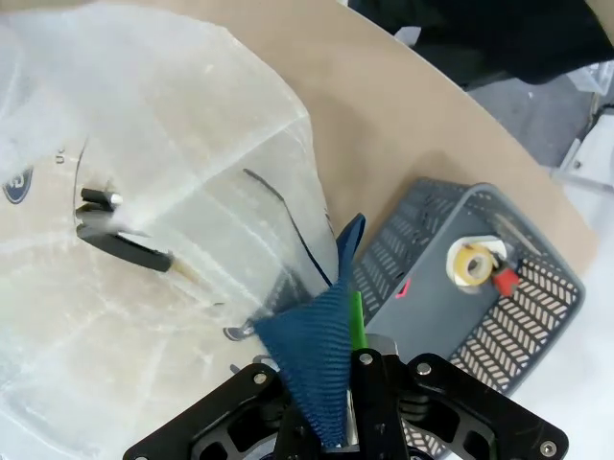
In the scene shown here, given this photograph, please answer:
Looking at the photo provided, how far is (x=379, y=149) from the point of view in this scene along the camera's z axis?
1.205ft

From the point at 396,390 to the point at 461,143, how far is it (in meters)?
0.348

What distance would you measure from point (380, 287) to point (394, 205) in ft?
0.449

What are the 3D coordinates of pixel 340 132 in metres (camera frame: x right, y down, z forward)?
(0.042, -0.116, 0.363)

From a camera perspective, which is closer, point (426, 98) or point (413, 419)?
point (413, 419)

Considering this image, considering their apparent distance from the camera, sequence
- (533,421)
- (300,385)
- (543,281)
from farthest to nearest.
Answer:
(543,281)
(300,385)
(533,421)

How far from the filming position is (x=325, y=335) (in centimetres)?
11.3

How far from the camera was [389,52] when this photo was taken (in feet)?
1.125

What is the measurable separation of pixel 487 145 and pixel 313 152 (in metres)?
0.208

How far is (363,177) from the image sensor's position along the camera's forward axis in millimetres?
375

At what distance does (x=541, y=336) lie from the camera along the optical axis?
0.300m

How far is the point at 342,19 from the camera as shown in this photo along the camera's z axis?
1.100 ft

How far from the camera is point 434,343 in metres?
0.408

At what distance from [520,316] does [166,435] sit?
39.1 cm

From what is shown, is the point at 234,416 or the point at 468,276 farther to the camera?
the point at 468,276

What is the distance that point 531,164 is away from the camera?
36.6 cm

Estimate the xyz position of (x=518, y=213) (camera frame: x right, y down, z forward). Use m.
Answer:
(0.175, -0.022, 0.244)

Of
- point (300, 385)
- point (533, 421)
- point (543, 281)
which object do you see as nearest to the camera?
point (533, 421)

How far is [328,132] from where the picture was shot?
14.32 inches

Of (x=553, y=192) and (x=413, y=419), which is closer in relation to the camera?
(x=413, y=419)

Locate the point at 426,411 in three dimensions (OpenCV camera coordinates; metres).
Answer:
(0.038, 0.052, 0.092)

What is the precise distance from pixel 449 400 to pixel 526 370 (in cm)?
31.2

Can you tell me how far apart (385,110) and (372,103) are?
0.016 metres
